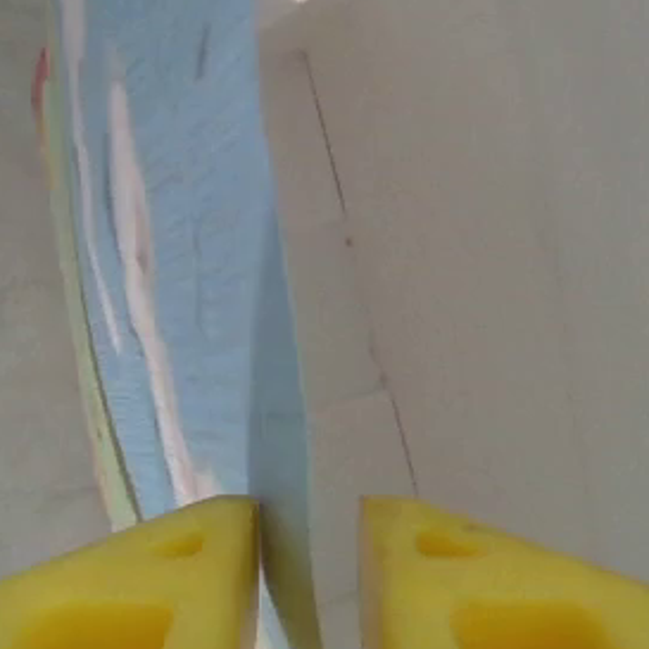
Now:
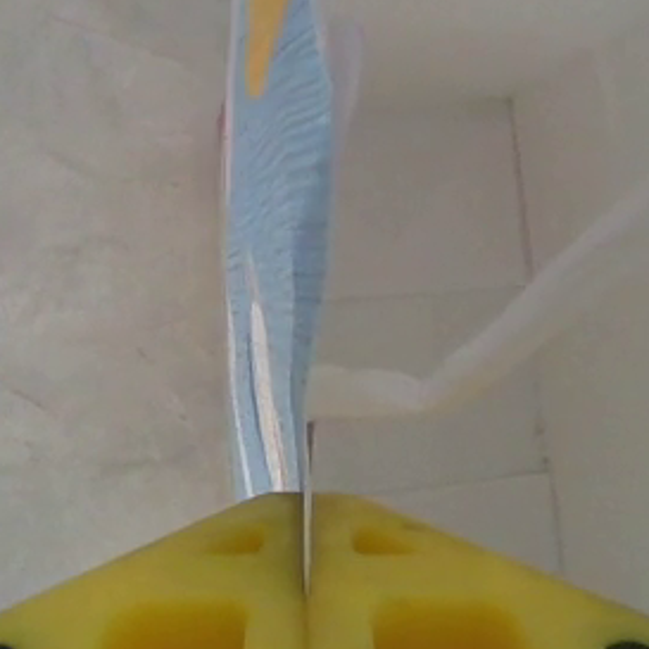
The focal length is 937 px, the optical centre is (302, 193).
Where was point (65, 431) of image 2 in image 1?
[7, 468]
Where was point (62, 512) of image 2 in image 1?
[11, 547]
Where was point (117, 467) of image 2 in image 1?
[61, 497]
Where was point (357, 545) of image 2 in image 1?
on the gripper
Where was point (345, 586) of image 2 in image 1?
on the gripper
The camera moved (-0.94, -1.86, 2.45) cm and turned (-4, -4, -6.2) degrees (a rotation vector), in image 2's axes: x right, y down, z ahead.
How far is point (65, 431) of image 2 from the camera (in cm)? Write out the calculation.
In image 1: (7, 468)
Lens distortion: small
With the camera's turn undone = (7, 468) rotated by (4, 4, 6.2) degrees = (58, 365)
Shift in y = 365 - 431 = -66 px
Pixels from centre = 365 - 193 = 172 px
Depth = (focal length * move down - pixels from centre * move ahead) / shift = (937 * (-1.86) - 172 * 2.45) / (-66) = (-1742.82 - 421.4) / (-66) = -2164.22 / (-66) = 32.8 cm
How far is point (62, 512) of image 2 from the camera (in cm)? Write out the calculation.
In image 1: (11, 547)
Lens distortion: small
With the camera's turn undone = (11, 547) rotated by (4, 4, 6.2) degrees = (55, 440)
Shift in y = 440 - 512 = -72 px
Pixels from centre = 440 - 193 = 247 px
Depth = (focal length * move down - pixels from centre * move ahead) / shift = (937 * (-1.86) - 247 * 2.45) / (-72) = (-1742.82 - 605.15) / (-72) = -2347.97 / (-72) = 32.6 cm
